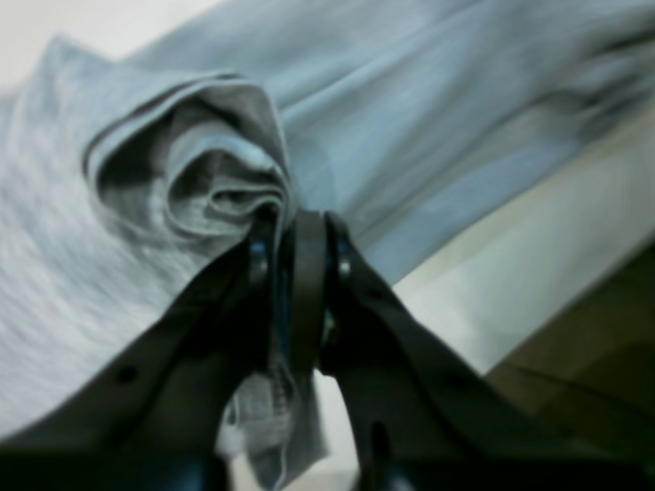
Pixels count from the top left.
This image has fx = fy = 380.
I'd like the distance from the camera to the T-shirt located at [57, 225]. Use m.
0.133
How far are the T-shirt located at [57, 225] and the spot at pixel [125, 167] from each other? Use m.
0.033
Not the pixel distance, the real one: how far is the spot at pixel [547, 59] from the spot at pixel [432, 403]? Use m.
0.205
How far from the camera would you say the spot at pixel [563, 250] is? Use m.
0.238
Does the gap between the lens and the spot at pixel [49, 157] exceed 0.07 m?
Yes
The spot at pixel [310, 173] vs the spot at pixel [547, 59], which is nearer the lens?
spot at pixel [310, 173]
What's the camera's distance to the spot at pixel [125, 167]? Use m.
0.133
